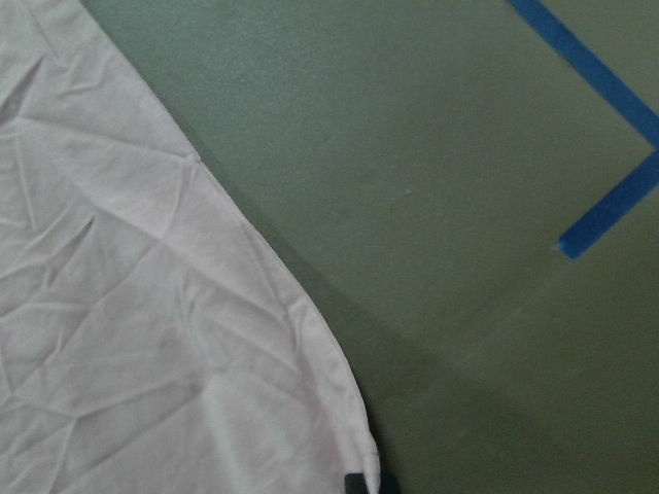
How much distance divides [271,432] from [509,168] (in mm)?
135

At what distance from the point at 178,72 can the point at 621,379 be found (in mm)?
209

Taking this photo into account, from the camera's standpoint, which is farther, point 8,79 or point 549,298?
point 8,79

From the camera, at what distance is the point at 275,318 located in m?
0.180

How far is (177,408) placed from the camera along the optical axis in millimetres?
179

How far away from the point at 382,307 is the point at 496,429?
0.197 feet

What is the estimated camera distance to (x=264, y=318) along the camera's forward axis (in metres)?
0.180

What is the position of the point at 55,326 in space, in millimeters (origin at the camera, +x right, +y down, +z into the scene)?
(-108, 32, 186)

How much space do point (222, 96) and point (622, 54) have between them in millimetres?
162

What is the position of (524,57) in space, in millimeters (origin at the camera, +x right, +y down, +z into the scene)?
(78, -76, 192)

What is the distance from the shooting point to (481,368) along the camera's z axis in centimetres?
17.6

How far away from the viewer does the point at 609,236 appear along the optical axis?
0.180 meters

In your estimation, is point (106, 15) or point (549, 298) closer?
point (549, 298)

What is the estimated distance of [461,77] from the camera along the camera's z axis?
0.192 meters

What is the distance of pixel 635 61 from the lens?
18.9 cm

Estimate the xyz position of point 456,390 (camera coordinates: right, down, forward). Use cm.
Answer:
(4.6, 5.4, 17.6)

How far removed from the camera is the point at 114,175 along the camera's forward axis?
0.631ft

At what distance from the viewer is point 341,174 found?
18.9cm

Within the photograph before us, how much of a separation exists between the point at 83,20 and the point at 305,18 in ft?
0.312

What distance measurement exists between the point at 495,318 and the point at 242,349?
0.096m
